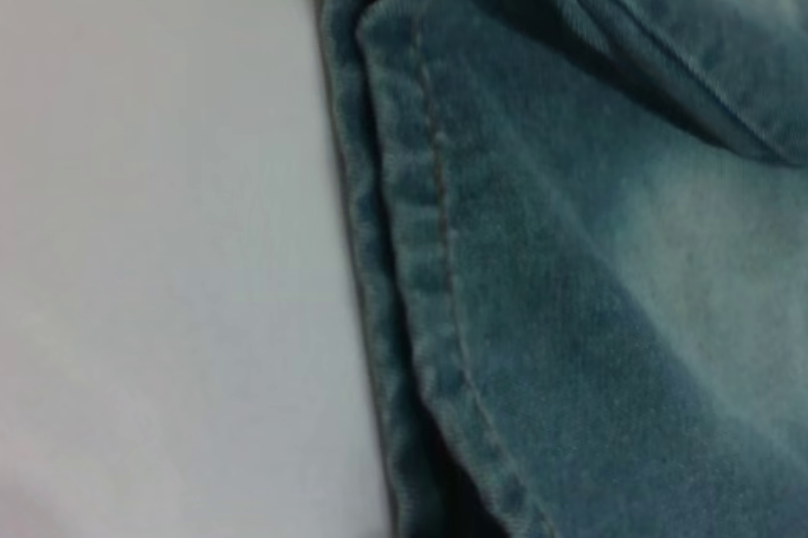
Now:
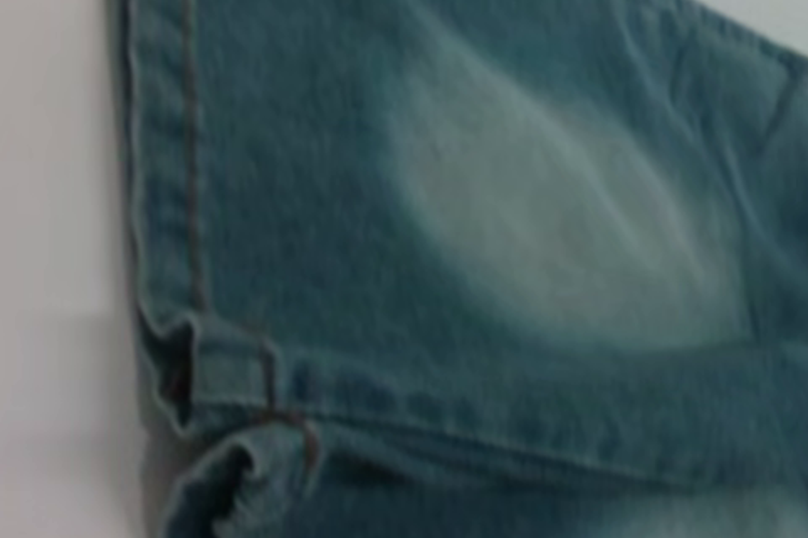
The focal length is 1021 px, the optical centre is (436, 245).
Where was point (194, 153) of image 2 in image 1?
out of view
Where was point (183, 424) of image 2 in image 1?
out of view
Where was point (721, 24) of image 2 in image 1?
out of view
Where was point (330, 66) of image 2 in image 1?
out of view
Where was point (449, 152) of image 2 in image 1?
out of view
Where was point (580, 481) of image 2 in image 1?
[674, 81]
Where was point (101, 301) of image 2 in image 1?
out of view
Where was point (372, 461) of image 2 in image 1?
out of view
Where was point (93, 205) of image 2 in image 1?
out of view
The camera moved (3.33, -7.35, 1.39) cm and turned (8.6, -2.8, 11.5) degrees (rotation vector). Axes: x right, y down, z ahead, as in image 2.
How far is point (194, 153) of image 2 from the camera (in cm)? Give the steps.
Match in image 1: out of view, so can't triangulate
Depth ~ 23.6 cm
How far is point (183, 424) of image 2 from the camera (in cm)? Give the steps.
Match in image 1: out of view, so can't triangulate
Depth ~ 19.1 cm
